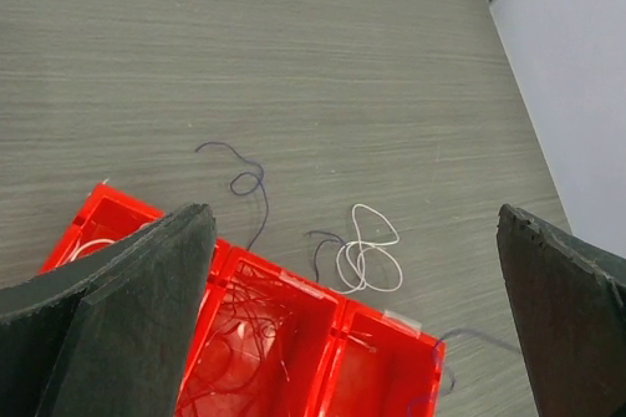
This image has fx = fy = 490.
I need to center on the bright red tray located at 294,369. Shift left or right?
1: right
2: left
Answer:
2
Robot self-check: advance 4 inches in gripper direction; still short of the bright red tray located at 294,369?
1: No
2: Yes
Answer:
1
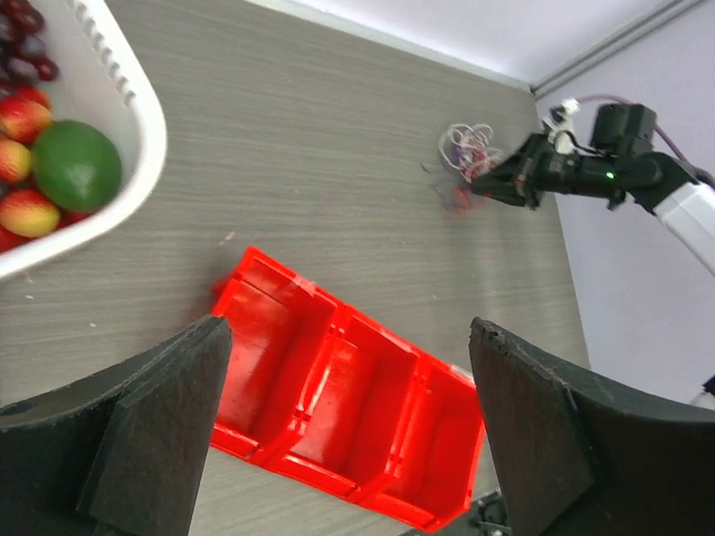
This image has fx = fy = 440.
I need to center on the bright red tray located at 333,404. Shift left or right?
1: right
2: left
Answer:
2
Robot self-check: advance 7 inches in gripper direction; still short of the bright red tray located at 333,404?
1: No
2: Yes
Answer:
1
